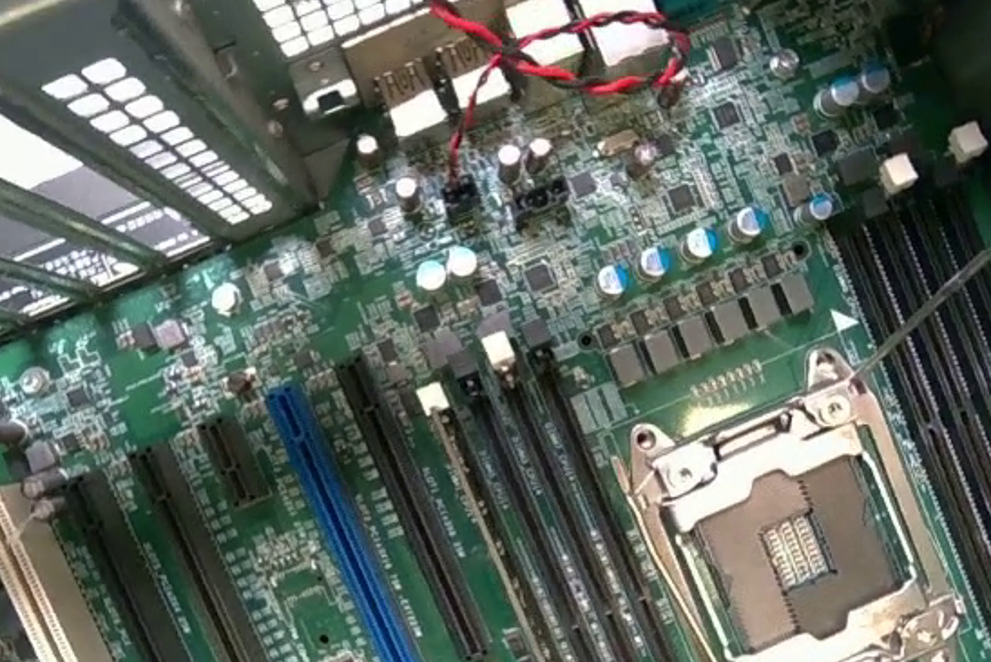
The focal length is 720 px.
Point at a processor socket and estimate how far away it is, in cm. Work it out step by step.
Pixel: (781, 519)
Edges: (673, 600), (915, 498)
Span in the image = √((915 - 673)² + (600 - 498)²) = 263 px
Real span ≈ 7.7 cm
Depth = focal length × real span / span in the image = 720 × 7.7 / 263 = 21.1 cm
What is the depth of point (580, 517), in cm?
20.4
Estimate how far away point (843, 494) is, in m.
0.204
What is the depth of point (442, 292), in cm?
20.2
